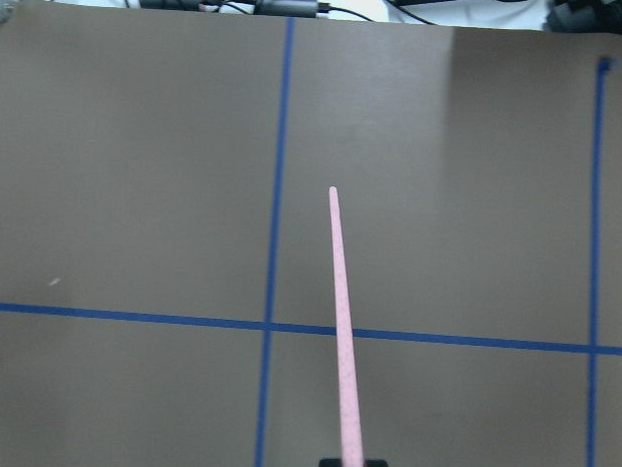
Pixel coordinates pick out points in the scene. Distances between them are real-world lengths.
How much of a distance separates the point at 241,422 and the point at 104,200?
0.330 m

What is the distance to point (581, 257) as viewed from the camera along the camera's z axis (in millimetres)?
572

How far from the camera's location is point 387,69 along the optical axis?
0.601 meters

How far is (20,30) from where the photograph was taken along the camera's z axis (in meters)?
0.619

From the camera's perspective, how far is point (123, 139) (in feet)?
1.981

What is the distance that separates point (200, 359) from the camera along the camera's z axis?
579mm

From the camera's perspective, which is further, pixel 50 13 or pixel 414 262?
pixel 50 13

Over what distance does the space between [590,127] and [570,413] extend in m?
0.357

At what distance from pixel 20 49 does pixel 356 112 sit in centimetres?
45.4

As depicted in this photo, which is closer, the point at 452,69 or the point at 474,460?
the point at 474,460

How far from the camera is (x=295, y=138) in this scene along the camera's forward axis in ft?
1.958

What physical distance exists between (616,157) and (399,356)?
372 millimetres

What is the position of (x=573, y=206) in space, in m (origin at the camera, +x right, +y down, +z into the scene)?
(0.329, -0.033, 0.578)

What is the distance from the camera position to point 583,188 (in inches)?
22.83

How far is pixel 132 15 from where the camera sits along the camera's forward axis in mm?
617

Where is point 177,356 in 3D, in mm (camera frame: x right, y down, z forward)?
(-167, 153, 580)

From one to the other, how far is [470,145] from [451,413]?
0.334 metres

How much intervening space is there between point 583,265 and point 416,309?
0.705ft

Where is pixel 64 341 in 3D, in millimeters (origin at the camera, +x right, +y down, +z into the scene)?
(-311, 136, 586)

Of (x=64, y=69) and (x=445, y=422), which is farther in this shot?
(x=64, y=69)

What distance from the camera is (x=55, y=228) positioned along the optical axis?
597mm
